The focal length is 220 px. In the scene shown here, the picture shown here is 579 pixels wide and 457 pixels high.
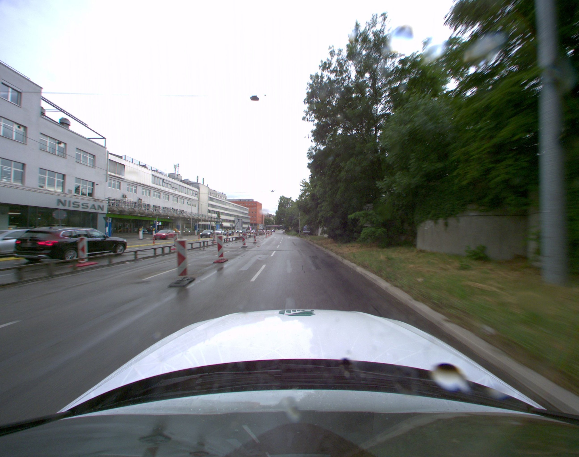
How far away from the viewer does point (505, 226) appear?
7.08 meters

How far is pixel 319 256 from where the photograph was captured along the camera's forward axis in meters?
12.3

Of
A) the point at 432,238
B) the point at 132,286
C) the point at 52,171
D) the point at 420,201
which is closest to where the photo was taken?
the point at 132,286

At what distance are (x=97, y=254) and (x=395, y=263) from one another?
12673 millimetres

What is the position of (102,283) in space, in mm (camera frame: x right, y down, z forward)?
(-5690, 1652, 6446)

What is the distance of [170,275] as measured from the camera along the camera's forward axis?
24.1 feet

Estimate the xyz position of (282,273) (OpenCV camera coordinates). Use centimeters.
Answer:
(-39, 157, 744)

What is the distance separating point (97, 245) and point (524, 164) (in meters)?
15.4

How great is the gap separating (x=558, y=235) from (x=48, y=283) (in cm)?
1342

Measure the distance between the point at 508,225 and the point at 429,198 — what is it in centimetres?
272

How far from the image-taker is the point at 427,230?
9267mm

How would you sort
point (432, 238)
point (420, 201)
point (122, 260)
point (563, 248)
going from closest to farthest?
1. point (563, 248)
2. point (432, 238)
3. point (420, 201)
4. point (122, 260)

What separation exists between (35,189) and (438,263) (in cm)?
3676

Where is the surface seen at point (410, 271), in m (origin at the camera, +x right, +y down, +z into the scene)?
(3.33, 1.24, 6.16)

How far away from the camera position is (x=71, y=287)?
20.0ft

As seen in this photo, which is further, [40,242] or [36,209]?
[36,209]

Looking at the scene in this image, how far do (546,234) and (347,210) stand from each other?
1336 centimetres

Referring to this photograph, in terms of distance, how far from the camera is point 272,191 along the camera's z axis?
140 ft

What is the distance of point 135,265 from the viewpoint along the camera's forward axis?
9.69m

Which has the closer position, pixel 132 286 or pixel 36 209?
pixel 132 286

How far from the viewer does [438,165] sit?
818 cm

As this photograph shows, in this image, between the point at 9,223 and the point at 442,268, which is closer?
the point at 442,268

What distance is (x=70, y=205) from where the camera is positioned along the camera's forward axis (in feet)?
89.5
